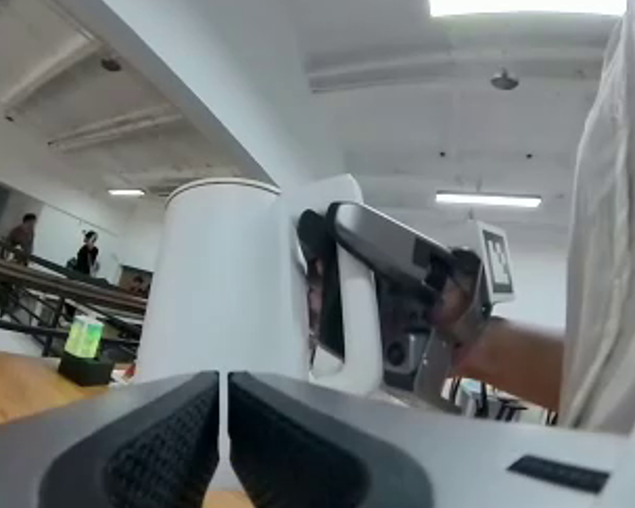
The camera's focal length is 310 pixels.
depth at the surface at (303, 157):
3.08 m
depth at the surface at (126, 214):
6.08 m
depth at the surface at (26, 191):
4.20 m
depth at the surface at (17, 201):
4.06 m
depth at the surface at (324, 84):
2.97 m
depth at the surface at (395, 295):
0.24 m
